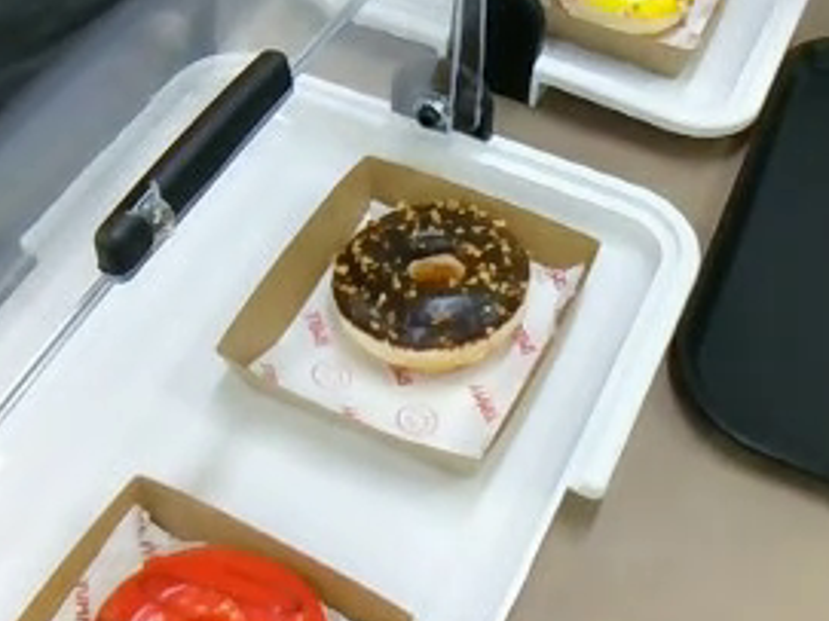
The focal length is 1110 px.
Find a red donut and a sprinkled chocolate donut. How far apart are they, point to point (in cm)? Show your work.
Red donut: at (197, 601), depth ≈ 39.8 cm
Sprinkled chocolate donut: at (429, 282), depth ≈ 51.7 cm
Offset in the image plane ≈ 14.8 cm
Depth offset = 51.7 - 39.8 = 11.9 cm
Total distance = √(offset in the image plane² + depth offset²) = √(14.8² + 11.9²) = 19.0 cm
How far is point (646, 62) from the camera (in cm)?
65.3
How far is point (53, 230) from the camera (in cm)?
52.1
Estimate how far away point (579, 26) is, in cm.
66.1
